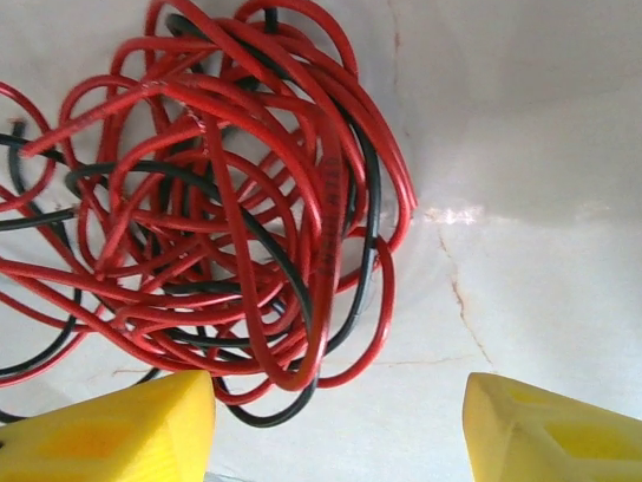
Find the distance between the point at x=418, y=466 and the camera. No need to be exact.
18 centimeters
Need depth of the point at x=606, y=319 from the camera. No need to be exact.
13 centimeters
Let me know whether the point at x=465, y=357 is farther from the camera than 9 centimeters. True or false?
true
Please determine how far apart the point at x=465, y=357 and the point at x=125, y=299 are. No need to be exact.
11 centimeters
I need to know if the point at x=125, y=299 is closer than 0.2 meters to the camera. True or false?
true
